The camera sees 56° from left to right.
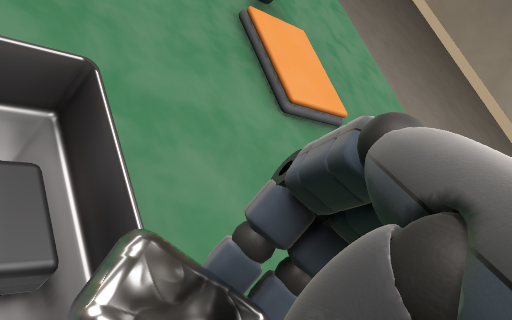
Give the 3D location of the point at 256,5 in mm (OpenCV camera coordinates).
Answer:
(1, -187, 583)

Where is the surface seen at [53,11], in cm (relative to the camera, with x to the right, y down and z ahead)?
(-14.0, -10.3, 33.4)

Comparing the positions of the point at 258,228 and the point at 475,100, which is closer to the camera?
the point at 258,228

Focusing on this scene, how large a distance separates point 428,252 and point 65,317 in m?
0.19

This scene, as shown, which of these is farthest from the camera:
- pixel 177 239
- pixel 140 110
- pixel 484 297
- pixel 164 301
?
pixel 140 110

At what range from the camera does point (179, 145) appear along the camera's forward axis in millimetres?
342

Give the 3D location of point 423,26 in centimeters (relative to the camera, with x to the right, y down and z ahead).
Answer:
(216.0, -172.2, 620.7)

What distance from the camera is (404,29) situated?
209.45 inches

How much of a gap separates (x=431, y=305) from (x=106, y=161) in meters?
0.20

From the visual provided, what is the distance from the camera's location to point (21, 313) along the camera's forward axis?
205mm

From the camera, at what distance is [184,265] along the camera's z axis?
141 millimetres

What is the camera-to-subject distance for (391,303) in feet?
0.22

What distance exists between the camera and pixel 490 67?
6.75 metres

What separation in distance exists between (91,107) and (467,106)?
18.219 ft

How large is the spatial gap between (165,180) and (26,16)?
5.51 inches

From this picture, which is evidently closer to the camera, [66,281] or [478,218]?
[478,218]

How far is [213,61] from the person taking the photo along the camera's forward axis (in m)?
0.44

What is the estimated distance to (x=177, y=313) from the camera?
5.17 inches

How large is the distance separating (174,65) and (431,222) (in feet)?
1.13

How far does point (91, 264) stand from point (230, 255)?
0.383ft

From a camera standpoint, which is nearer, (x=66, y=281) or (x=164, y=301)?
(x=164, y=301)

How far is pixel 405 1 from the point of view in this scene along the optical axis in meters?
6.37

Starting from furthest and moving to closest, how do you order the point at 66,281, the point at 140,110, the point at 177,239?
the point at 140,110
the point at 177,239
the point at 66,281
